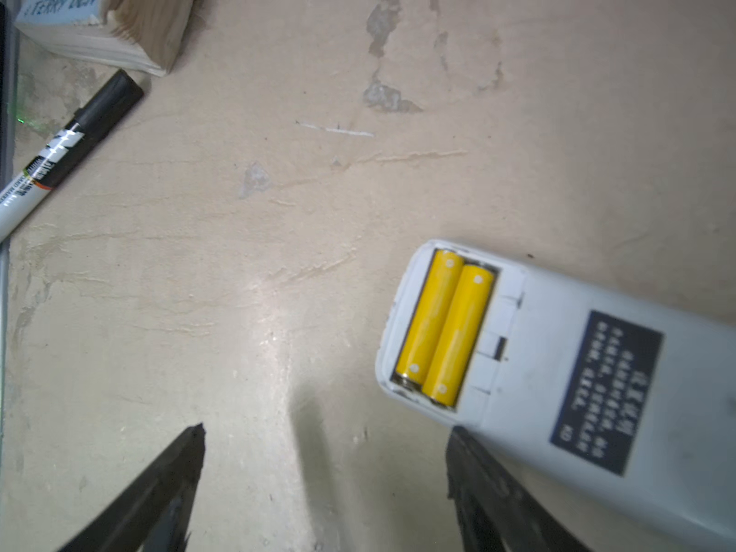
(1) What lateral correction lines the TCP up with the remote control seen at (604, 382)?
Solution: 8 centimeters right.
